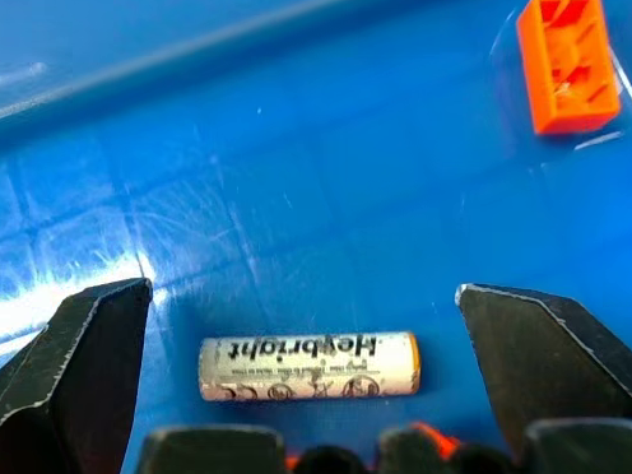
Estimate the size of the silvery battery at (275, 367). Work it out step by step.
Actual span ≈ 4.6 cm
Opposite edges: (197, 370), (420, 363)
Apparent span = √((420 - 197)² + (370 - 363)²) = 223 px
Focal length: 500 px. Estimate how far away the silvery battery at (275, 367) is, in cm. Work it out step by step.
Depth = focal length · actual span / apparent span = 500 · 4.6 / 223 = 10.3 cm
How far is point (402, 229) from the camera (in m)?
0.12
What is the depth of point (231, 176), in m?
0.12
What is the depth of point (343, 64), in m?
0.12
